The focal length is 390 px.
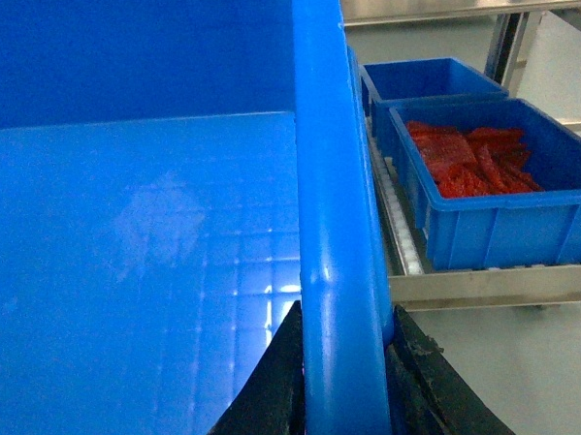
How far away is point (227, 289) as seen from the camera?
0.812 feet

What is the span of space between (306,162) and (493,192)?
84.4 cm

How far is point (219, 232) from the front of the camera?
26.8cm

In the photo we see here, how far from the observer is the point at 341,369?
7.0cm

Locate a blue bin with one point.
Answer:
(510,188)

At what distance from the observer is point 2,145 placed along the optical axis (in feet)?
1.02

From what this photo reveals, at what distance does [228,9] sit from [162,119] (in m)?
0.12

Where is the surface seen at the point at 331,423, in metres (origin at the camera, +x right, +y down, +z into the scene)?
(0.007, 0.035, 0.066)

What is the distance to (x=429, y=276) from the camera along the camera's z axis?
73.6 cm

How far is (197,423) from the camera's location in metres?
0.21

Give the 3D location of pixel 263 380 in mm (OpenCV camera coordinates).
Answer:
(-5, 30, 71)

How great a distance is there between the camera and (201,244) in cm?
26.5

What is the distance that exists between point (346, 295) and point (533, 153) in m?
1.00

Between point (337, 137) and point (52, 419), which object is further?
point (52, 419)

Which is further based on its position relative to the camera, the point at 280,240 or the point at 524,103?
the point at 524,103

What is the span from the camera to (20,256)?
0.27 meters

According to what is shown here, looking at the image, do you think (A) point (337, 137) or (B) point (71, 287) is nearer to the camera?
(A) point (337, 137)
